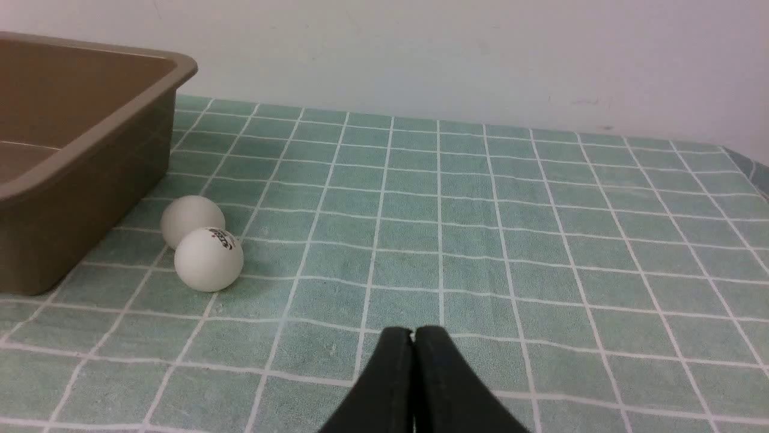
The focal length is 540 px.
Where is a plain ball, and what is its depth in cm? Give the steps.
Position in the image: (192, 219)
Endpoints: (161, 230), (218, 207)
Span in pixels = √((218 − 161)² + (230 − 207)²) = 61 px
Actual span ≈ 3.9 cm
Depth = focal length × actual span ÷ span in pixels = 540 × 3.9 ÷ 61 = 34.5 cm
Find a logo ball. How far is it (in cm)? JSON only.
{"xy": [208, 259], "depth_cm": 32.9}
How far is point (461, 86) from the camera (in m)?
0.570
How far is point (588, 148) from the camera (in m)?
0.547
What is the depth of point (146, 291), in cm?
34.9
